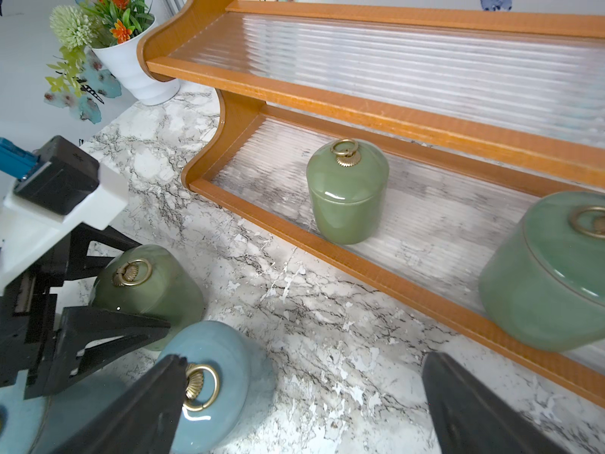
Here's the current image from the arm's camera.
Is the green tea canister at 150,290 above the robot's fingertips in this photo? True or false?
True.

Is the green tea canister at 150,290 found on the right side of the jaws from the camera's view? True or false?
False.

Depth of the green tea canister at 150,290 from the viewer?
Approx. 0.211 metres.

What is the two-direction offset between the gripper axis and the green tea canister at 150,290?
Left by 0.129 metres / down by 0.052 metres.

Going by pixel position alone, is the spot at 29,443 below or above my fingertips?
Below.

